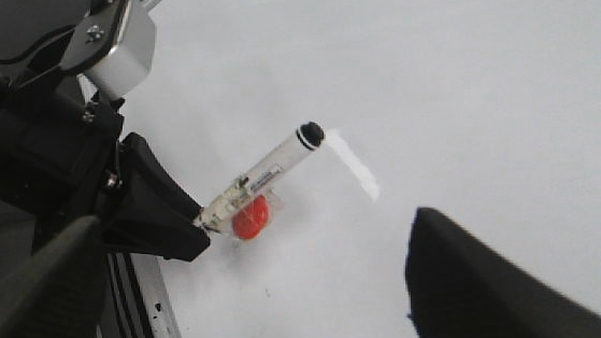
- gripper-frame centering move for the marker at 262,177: 3 millimetres right; 67 millimetres down
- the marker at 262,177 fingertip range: 174 millimetres
